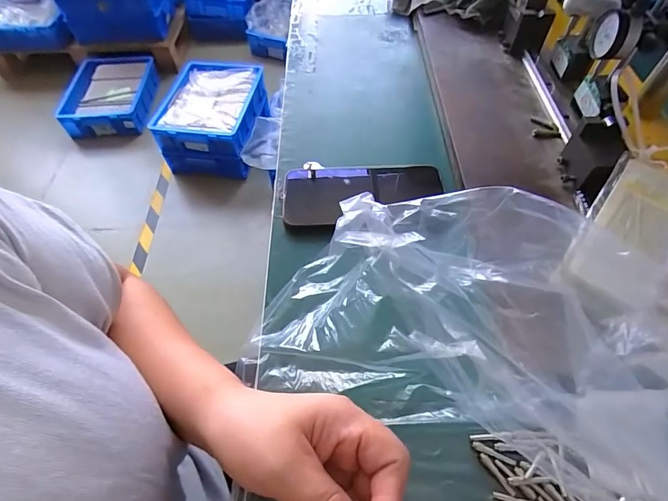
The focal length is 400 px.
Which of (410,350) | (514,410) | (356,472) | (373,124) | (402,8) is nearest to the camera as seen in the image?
(356,472)

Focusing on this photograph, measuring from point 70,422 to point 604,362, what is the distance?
0.312 meters

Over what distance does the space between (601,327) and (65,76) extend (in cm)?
252.4

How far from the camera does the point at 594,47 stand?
358mm

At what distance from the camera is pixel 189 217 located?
1.446 m

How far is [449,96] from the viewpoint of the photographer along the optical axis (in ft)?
1.594

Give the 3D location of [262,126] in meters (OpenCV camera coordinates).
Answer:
(-0.241, -0.422, 1.352)

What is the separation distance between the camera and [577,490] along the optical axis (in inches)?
10.17

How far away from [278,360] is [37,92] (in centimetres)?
251.7

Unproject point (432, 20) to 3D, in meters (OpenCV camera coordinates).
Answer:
(0.142, -0.332, 0.576)

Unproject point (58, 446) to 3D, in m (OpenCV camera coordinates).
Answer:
(-0.127, 0.090, 0.183)

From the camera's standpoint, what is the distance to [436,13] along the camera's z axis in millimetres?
582

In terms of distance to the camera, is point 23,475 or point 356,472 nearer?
point 23,475

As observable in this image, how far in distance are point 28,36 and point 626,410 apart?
253.6 centimetres

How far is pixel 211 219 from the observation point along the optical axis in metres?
1.440

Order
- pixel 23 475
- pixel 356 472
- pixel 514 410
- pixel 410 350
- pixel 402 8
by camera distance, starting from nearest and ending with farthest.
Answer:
pixel 23 475 < pixel 356 472 < pixel 410 350 < pixel 514 410 < pixel 402 8

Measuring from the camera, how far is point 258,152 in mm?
1399

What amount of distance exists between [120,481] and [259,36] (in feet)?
6.968

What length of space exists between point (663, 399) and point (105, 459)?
34.0 cm

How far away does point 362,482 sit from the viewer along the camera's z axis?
0.224 m

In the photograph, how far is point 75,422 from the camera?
0.639 feet

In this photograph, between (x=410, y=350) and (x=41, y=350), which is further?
(x=410, y=350)

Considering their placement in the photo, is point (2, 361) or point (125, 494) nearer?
point (2, 361)
